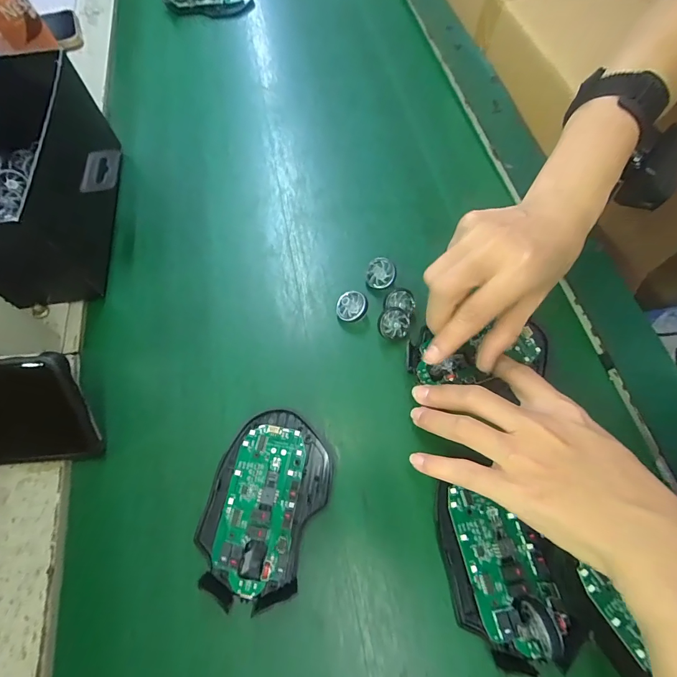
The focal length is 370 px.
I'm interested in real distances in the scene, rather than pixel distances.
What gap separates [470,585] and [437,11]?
25.65 inches

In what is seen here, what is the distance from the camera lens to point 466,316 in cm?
22.8

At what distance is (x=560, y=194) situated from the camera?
0.825 feet

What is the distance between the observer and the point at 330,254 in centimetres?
33.4

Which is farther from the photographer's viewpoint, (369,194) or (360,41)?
(360,41)

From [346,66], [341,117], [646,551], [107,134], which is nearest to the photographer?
[646,551]

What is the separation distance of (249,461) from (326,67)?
47.2 centimetres

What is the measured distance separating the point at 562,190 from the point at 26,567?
1.360 ft

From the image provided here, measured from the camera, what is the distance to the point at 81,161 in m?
0.34

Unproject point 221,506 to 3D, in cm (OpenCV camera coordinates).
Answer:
(-7.5, 10.7, 23.8)

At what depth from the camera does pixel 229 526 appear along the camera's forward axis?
230mm

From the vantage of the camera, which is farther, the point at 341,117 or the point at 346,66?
the point at 346,66

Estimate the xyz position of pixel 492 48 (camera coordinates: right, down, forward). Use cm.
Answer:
(19.3, -36.2, 46.7)

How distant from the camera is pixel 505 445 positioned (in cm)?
20.8

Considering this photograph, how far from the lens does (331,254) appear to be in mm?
334

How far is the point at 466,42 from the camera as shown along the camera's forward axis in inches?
19.06

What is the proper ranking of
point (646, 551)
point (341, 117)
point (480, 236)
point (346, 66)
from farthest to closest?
point (346, 66) > point (341, 117) > point (480, 236) > point (646, 551)

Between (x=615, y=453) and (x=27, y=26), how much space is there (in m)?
0.62

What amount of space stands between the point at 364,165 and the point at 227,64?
0.787 feet

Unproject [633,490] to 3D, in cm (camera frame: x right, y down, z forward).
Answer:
(14.4, 7.4, 18.2)

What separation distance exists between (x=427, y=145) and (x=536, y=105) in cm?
13.9

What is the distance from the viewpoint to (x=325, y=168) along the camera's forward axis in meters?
0.38
